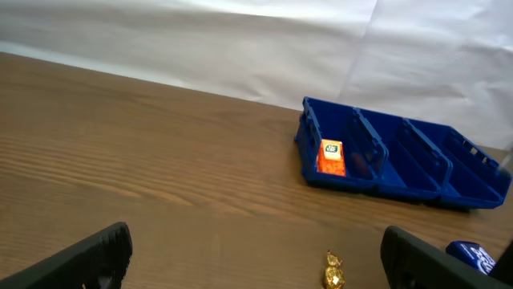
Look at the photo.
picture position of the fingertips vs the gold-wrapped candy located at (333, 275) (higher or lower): Higher.
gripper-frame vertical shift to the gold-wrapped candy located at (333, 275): Down by 6 in.
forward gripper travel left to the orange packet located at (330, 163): 11 in.
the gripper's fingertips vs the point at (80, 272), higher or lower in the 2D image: Higher.
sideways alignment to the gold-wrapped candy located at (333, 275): Right by 3 in.
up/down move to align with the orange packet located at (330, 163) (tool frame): Down by 5 in.
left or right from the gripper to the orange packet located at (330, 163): Right.
